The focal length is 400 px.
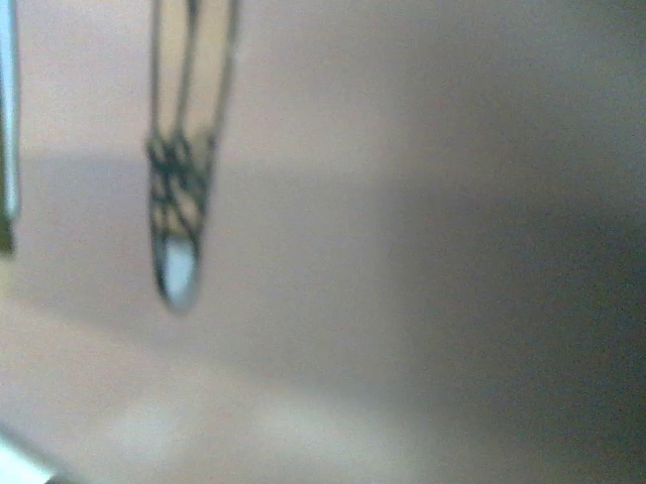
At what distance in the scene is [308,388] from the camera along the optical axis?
0.116 metres
